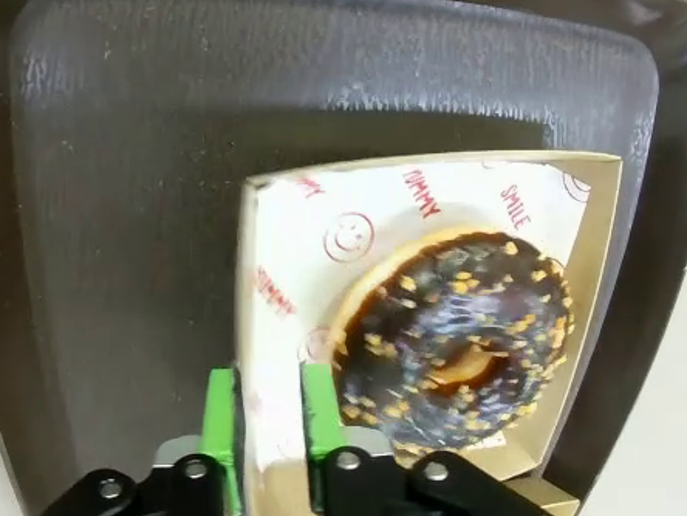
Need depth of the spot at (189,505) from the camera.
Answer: about 87 mm
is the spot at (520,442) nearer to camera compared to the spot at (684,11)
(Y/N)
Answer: N
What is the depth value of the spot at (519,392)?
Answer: about 185 mm
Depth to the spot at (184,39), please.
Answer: about 168 mm
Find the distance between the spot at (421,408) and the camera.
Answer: about 174 mm
